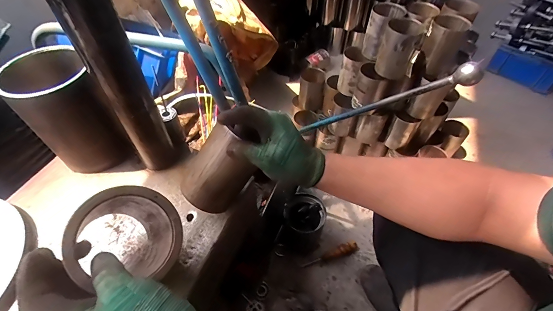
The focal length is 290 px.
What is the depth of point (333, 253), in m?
0.86
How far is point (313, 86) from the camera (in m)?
1.07
